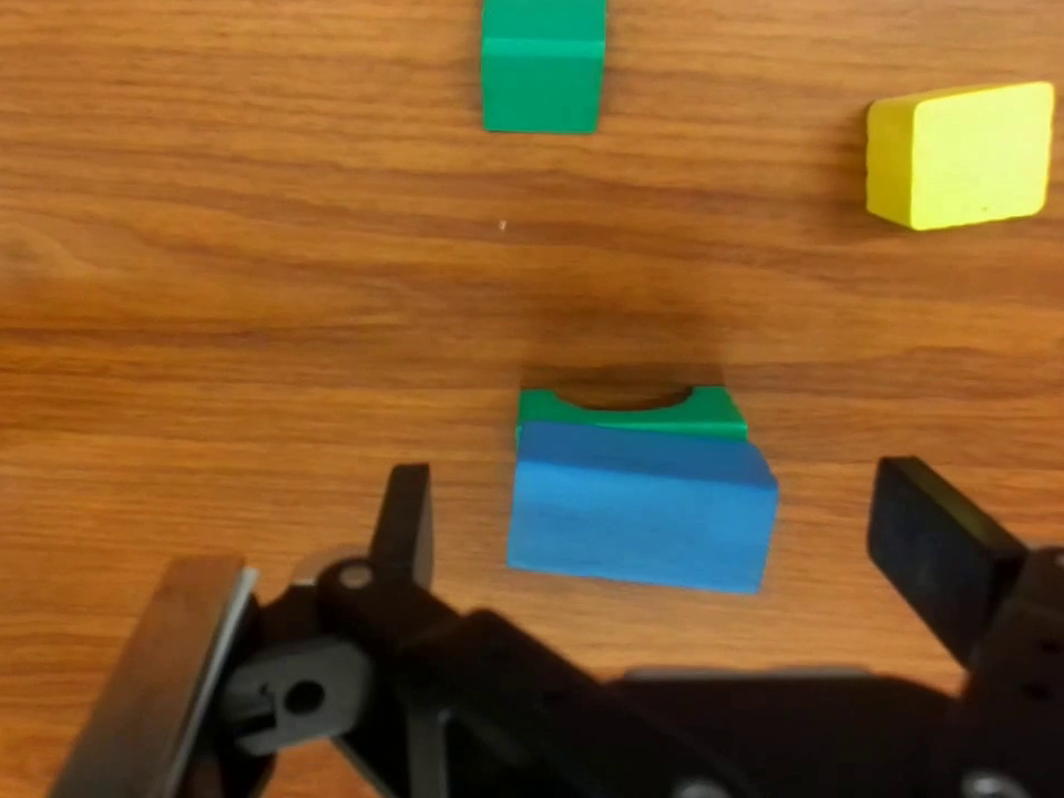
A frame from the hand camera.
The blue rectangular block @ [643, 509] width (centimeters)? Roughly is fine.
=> 4 centimeters.
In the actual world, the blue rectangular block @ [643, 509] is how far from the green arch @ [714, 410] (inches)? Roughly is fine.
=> 2 inches.
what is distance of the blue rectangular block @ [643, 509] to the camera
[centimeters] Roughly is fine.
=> 19 centimeters.
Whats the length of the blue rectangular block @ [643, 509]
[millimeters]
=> 60 millimeters.
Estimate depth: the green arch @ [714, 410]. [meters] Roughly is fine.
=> 0.22 meters.
